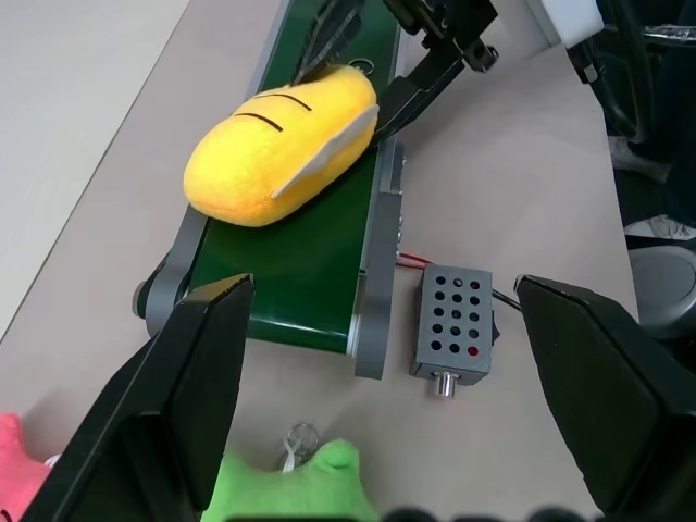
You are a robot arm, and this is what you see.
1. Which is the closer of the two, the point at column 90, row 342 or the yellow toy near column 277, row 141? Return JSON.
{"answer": "yellow toy near column 277, row 141"}
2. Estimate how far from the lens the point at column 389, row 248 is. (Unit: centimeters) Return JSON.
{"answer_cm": 21.3}
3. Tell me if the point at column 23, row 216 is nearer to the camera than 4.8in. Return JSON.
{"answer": false}
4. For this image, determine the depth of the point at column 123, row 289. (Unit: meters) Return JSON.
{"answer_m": 0.277}
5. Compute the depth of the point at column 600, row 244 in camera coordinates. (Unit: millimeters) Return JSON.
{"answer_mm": 291}
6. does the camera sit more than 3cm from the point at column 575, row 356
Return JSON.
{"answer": true}
